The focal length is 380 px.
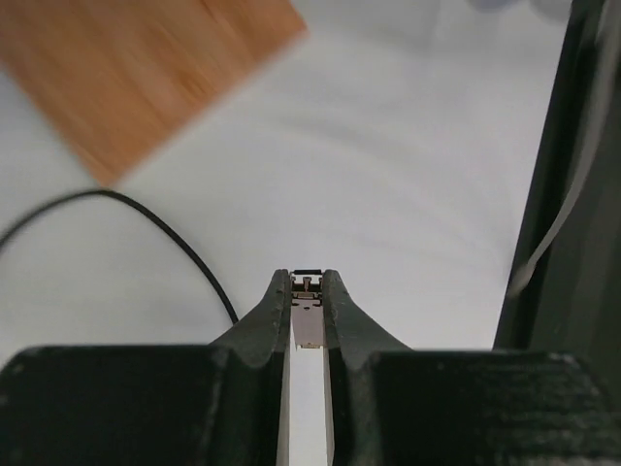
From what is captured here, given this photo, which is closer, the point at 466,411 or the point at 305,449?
the point at 466,411

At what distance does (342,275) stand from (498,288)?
14.9 centimetres

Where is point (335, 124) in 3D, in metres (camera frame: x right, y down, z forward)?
(0.018, -0.095, 0.323)

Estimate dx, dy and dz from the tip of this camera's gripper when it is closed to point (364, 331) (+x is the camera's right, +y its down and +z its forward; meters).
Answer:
(0.014, 0.004, -0.062)

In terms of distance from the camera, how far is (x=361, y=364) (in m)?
0.041

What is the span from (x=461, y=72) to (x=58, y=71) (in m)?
0.328

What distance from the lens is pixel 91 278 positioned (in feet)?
1.063

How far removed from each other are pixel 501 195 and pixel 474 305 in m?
0.104

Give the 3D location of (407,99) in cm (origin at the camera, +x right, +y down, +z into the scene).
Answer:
(8.0, -11.8, 32.6)

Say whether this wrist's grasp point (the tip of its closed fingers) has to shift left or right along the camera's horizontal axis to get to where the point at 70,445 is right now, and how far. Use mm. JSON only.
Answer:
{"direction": "left", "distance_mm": 17}

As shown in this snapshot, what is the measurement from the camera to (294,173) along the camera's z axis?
326mm

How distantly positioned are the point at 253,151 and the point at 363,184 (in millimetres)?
98

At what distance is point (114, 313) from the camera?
0.330m

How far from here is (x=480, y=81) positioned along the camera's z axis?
329 mm

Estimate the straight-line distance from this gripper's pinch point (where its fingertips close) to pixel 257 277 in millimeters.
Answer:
193

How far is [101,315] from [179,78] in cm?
21.2

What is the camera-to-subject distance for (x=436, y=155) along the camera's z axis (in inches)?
13.17

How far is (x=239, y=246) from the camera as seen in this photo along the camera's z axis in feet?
1.084

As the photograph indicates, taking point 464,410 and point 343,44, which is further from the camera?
point 343,44

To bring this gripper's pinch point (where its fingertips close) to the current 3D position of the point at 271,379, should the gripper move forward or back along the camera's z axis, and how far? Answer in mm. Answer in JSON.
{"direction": "back", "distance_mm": 84}

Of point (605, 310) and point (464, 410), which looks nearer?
point (464, 410)

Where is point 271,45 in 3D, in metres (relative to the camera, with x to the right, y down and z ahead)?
(-0.034, -0.152, 0.300)

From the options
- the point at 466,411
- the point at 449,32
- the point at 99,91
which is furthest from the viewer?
the point at 449,32

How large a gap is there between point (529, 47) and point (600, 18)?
66mm

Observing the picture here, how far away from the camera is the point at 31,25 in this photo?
28.4 cm

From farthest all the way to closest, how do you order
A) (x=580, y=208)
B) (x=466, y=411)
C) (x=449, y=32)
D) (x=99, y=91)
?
(x=580, y=208) → (x=449, y=32) → (x=99, y=91) → (x=466, y=411)

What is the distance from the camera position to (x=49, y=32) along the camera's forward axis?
0.285 meters
